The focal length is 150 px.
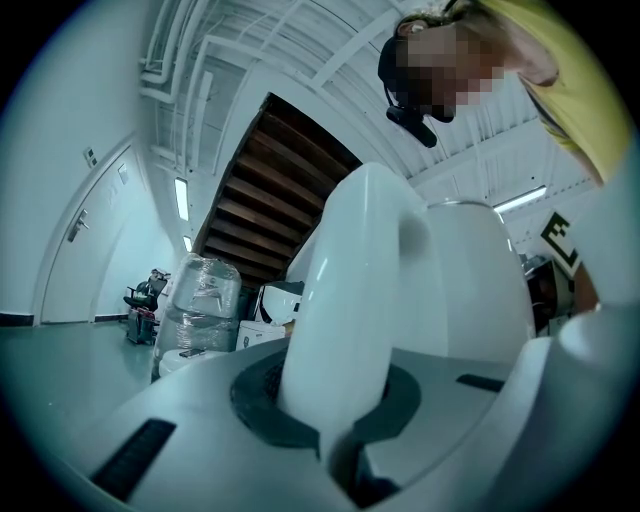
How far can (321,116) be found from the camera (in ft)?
3.645

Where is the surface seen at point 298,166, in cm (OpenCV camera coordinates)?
(-23.5, -101.8, 153.4)

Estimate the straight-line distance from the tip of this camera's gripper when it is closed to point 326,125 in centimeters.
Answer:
171.9

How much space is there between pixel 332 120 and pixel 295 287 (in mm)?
1656

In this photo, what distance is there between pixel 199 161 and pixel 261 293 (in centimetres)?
201.6

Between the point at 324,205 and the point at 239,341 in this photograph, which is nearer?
the point at 239,341

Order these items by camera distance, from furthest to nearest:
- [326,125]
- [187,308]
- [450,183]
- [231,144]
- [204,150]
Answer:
1. [450,183]
2. [204,150]
3. [231,144]
4. [326,125]
5. [187,308]

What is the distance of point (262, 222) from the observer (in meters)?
1.837

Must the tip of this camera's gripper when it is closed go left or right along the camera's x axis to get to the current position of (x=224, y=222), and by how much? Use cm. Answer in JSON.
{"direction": "left", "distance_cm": 123.1}

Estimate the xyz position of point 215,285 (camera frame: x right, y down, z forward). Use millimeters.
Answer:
(-802, 219, 1022)

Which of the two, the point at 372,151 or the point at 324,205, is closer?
the point at 372,151

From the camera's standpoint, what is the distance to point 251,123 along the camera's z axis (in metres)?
1.107

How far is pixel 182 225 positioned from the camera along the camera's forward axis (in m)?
3.204

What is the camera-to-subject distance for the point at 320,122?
116.6 cm

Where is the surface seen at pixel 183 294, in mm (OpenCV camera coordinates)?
(-993, 273, 867)

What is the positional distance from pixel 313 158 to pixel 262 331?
5.856 ft

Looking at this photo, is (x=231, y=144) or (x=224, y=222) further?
(x=224, y=222)

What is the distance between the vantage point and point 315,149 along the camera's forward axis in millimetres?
1463

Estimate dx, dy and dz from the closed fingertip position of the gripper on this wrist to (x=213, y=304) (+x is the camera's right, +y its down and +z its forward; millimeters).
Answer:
(-804, 302, 862)

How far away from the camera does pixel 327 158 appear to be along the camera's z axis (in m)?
1.558

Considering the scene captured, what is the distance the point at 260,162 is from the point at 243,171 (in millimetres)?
215

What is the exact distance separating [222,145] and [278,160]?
74.8 centimetres

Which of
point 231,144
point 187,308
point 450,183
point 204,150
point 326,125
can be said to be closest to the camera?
point 187,308

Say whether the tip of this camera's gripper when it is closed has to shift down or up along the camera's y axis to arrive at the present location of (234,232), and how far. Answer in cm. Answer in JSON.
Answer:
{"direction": "up", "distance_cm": 37.6}

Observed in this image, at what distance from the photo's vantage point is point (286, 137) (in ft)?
4.413

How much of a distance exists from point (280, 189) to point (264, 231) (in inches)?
24.91

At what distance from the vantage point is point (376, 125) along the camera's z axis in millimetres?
1289
